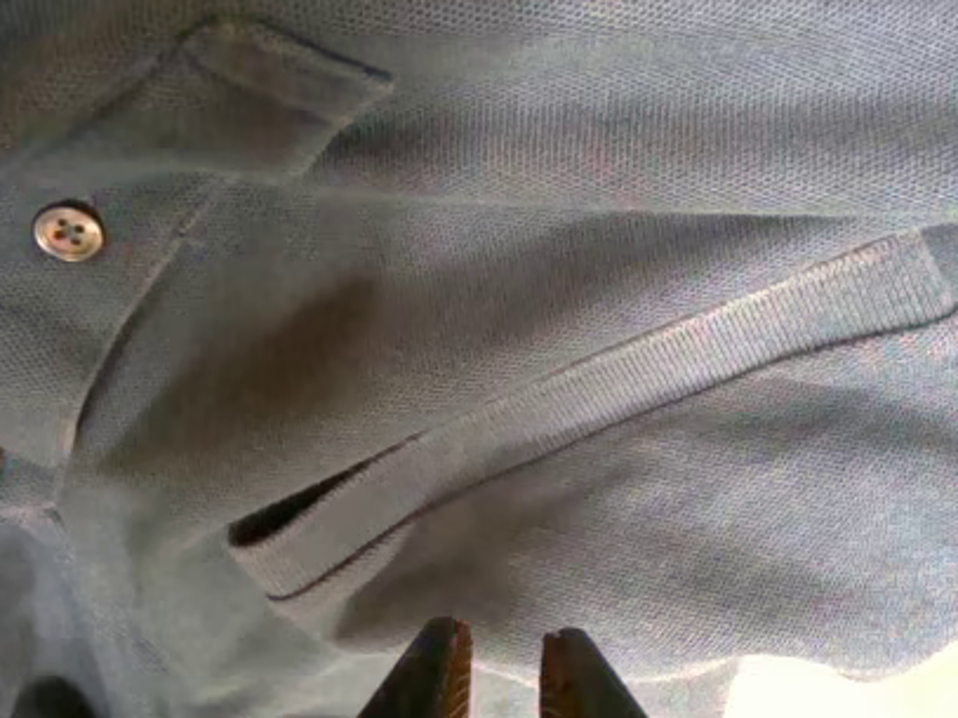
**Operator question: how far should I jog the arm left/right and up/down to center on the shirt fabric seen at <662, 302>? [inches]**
1.3in right and 0.7in up, then it's aligned.

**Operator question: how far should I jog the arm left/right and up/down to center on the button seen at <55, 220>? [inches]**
3.3in left and 1.5in up, then it's aligned.

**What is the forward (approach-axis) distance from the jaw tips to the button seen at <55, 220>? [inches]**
Roughly 2.7in ahead of the tips.

